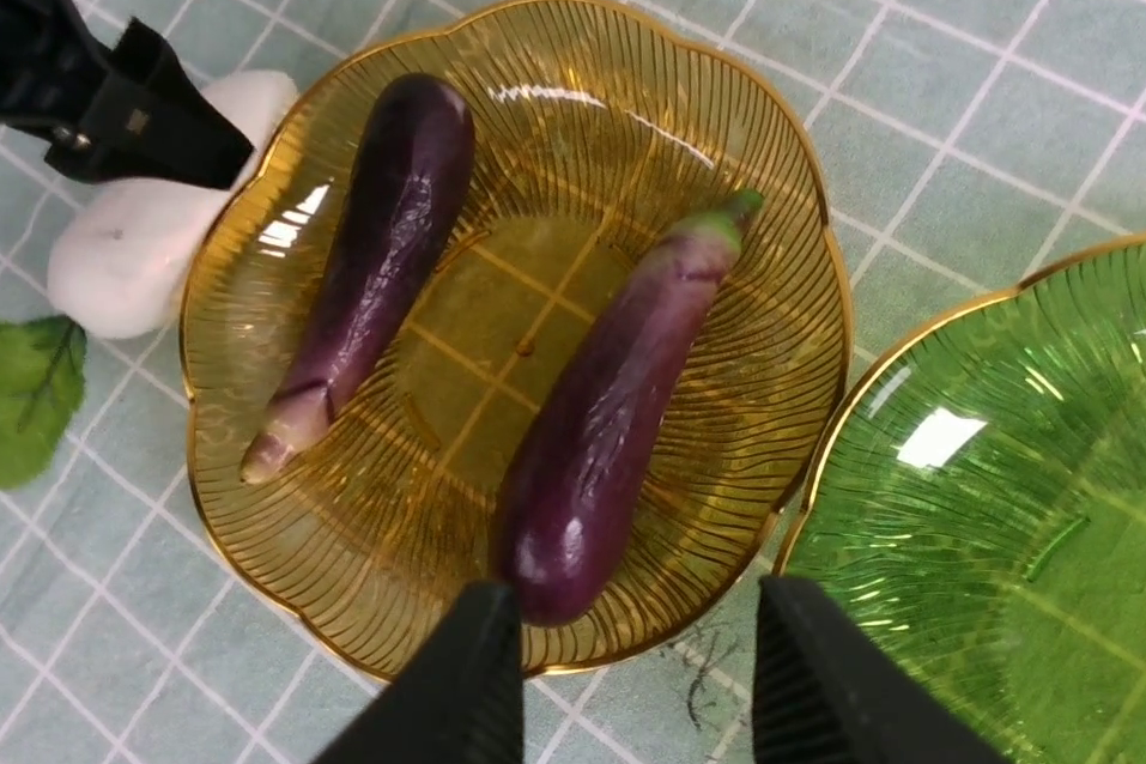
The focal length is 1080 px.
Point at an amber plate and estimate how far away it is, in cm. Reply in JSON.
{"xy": [630, 122], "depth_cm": 40.7}
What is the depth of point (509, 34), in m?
0.410
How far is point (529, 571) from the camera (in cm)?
34.8
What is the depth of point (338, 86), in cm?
42.2
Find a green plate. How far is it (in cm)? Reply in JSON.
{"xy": [1067, 529], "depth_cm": 34.7}
